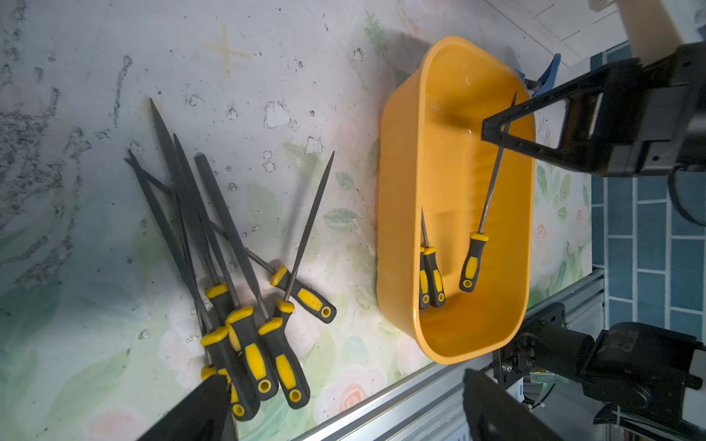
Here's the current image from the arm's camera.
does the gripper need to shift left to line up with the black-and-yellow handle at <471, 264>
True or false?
false
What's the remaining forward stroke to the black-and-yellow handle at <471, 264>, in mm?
150 mm
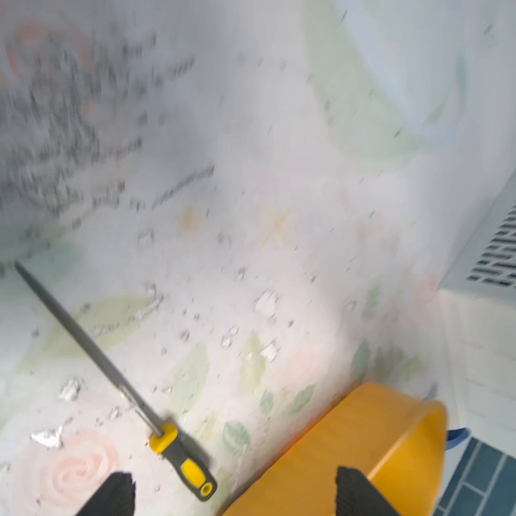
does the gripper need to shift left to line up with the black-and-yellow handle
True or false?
true
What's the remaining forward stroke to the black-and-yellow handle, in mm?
65 mm
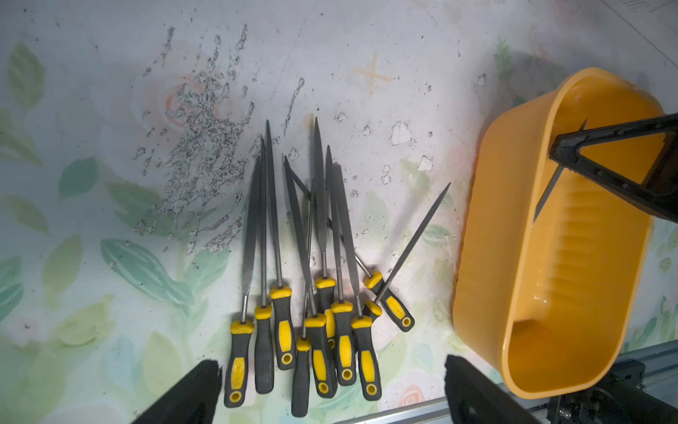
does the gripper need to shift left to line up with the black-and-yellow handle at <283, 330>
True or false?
true
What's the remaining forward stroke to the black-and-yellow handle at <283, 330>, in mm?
64 mm
